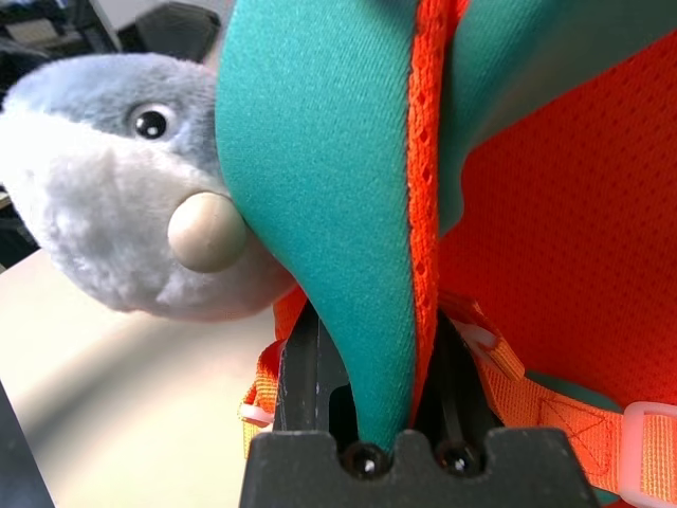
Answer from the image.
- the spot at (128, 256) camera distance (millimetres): 87
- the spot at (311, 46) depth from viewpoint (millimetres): 66
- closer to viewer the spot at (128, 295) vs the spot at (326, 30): spot at (326, 30)
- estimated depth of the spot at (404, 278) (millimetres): 70
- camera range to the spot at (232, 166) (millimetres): 78
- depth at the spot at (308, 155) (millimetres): 69
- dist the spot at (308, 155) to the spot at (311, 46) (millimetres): 17
